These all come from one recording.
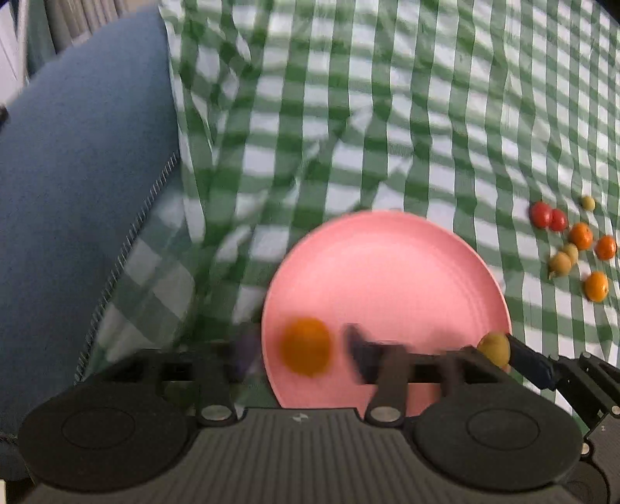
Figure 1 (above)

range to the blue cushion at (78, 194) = 14.2 centimeters.
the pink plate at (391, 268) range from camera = 23.3 centimeters.
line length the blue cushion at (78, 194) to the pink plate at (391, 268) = 24.4 centimeters.
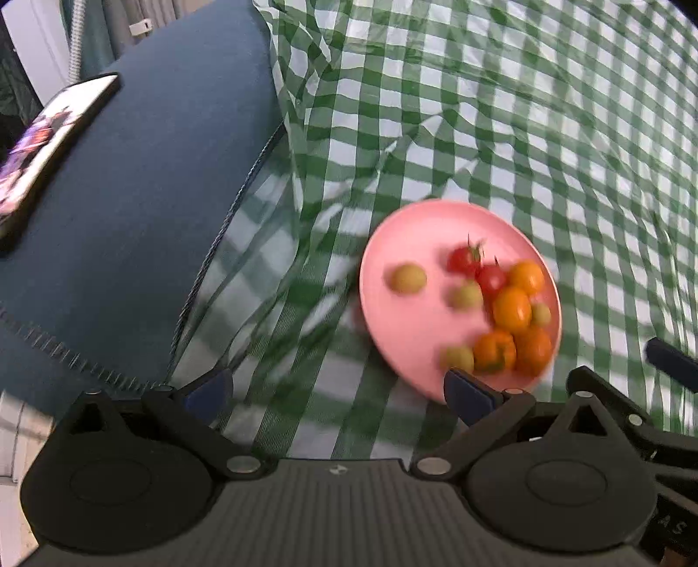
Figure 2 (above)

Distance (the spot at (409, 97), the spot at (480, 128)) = 11.1 centimeters.
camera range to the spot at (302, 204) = 28.7 centimeters.
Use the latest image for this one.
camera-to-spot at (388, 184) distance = 34.2 centimeters.
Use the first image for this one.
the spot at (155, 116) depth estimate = 19.5 centimeters.
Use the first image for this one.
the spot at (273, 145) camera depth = 29.5 centimeters.
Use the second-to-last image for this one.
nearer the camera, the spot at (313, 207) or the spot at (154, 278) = The spot at (154, 278).
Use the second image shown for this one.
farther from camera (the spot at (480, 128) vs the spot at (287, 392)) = The spot at (480, 128).
